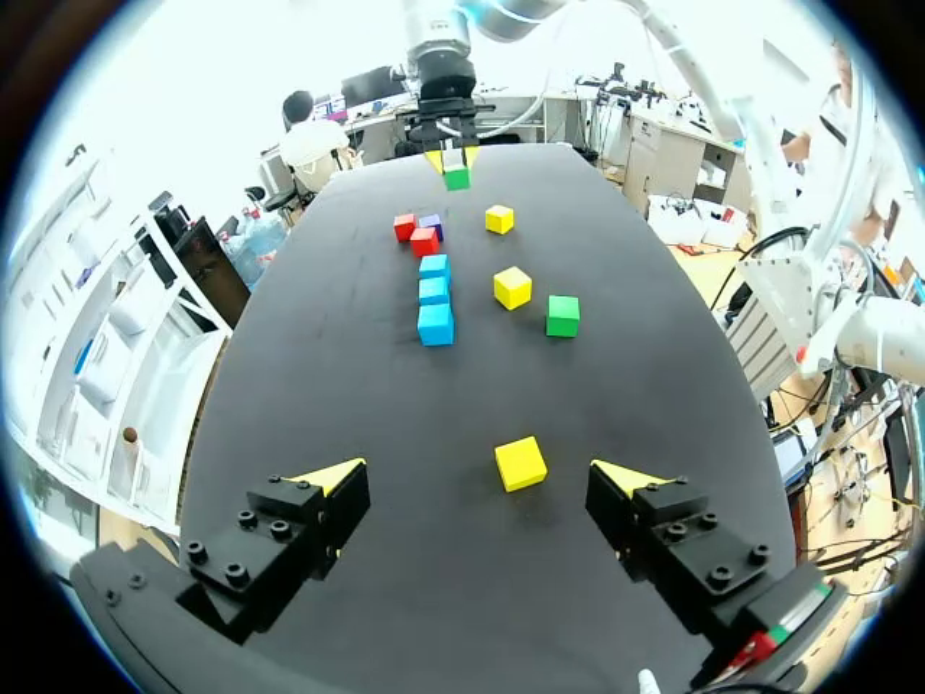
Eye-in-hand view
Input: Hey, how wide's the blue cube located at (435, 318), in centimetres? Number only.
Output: 3.3
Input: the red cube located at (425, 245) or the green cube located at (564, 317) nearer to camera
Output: green cube
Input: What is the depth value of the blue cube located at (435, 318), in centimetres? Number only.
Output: 29.0
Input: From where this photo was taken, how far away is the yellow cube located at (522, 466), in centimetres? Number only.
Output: 20.4
